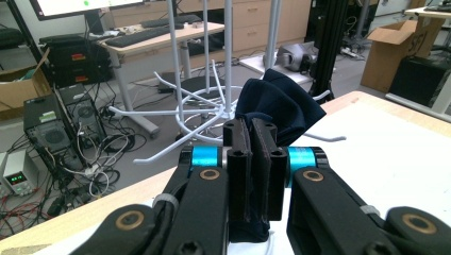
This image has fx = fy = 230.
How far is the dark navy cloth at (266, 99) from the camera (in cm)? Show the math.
Actual size ≈ 5.1 cm
Edges: (246, 83), (304, 131)
Size in pixels = √((304 − 246)² + (131 − 83)²) = 75 px
Distance = focal length × actual size / size in pixels = 230 × 5.1 / 75 = 15.6 cm
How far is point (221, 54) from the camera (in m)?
2.88
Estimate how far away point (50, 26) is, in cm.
223.6
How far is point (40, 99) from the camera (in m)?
1.37
